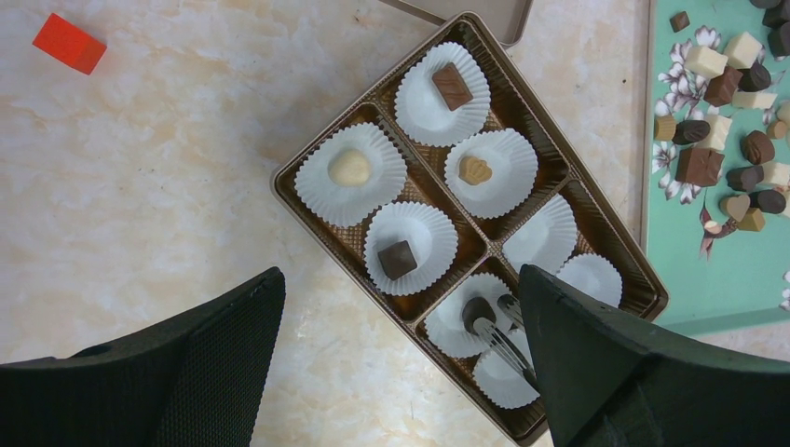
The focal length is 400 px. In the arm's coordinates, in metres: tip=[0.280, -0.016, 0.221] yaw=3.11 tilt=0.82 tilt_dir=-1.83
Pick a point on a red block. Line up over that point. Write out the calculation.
Red block: pixel (64, 41)
Where the gripper would land: (346, 231)
Gap right in the image: about -0.187 m
Gap up in the image: about 0.131 m
Image right, in the arm's axes = (cos(yaw), sin(yaw)) = (cos(3.11), sin(3.11)) = (-1.000, 0.032)
Image up, in the arm's axes = (-sin(yaw), cos(yaw)) = (-0.032, -1.000)
Move = gap right * image right + gap up * image up = -0.187 * (-1.000, 0.032) + 0.131 * (-0.032, -1.000) = (0.183, -0.137) m
Goal = tip + move = (0.280, -0.016) + (0.183, -0.137) = (0.463, -0.153) m
Length of the move = sqrt(0.183^2 + (-0.137)^2) = 0.229 m
Already lined up (within 0.02 m)? 0.229 >= 0.02, so no
